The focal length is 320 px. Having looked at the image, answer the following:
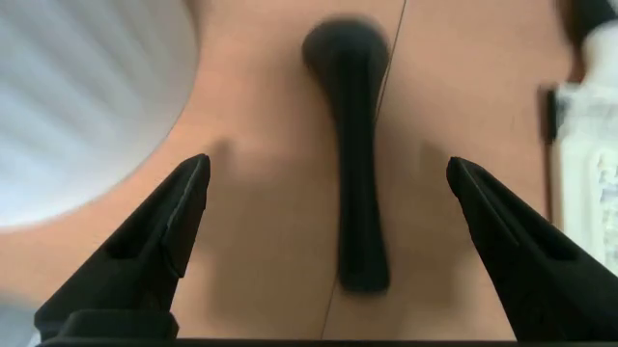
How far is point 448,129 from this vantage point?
173 mm

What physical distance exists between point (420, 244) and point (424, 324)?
1.34 inches

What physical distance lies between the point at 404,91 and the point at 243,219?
11.6cm

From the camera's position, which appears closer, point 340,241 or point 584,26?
point 340,241

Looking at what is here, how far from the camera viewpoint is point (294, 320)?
131mm

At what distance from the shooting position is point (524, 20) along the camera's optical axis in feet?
0.697

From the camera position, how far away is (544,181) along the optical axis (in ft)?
0.524

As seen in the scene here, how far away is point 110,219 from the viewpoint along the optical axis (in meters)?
0.144

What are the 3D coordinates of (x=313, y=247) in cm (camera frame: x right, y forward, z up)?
(0.2, 14.3, -3.4)

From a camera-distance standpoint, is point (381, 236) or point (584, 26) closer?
point (381, 236)

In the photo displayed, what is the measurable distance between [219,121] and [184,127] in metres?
0.018

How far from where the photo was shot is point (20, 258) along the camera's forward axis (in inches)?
5.34

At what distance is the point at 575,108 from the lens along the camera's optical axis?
16.6 cm

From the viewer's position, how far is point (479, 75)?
0.191 m

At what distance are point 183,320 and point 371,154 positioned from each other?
0.353 feet

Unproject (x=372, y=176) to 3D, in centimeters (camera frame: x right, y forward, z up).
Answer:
(2.9, 14.3, -0.2)
